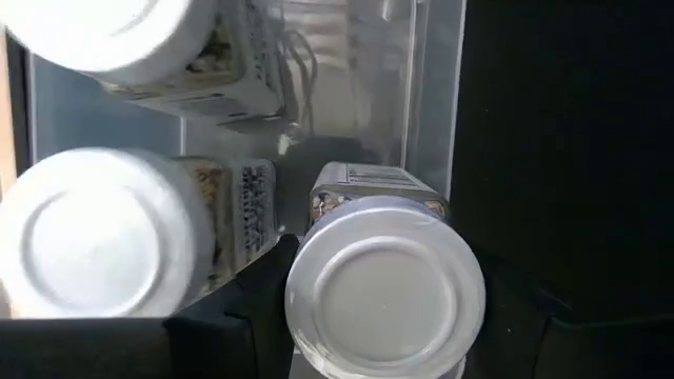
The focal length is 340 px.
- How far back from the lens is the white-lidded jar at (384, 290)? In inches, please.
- 2.7in
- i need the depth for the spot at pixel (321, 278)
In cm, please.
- 6.8cm
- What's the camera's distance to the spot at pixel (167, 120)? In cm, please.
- 17.3cm
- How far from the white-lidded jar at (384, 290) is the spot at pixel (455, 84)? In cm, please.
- 14.2cm
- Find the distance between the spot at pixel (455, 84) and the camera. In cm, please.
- 17.7cm
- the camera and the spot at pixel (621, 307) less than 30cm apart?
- yes
